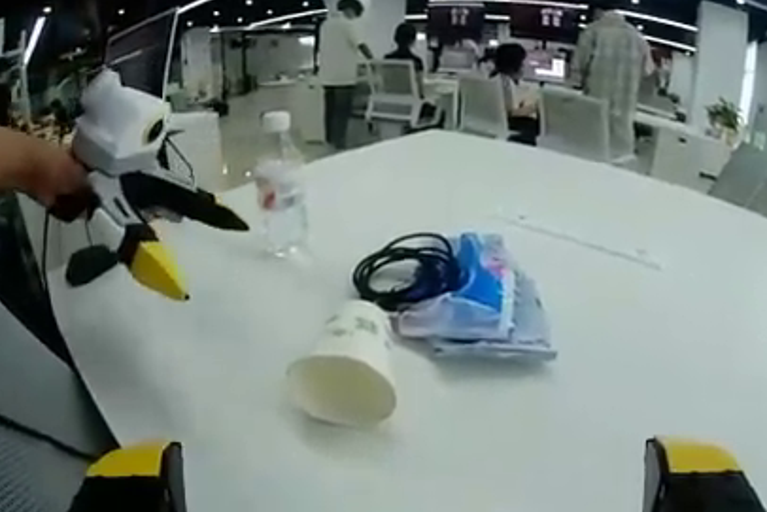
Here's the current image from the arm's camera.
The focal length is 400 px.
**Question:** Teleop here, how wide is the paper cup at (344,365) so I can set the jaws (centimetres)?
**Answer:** Maybe 7.1 centimetres.

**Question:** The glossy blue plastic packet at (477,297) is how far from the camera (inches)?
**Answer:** The glossy blue plastic packet at (477,297) sits about 13.6 inches away.

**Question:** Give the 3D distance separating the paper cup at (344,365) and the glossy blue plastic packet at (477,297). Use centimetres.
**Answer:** It comes to 14.2 centimetres.

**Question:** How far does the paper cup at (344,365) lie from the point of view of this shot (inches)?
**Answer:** That's 9.9 inches.

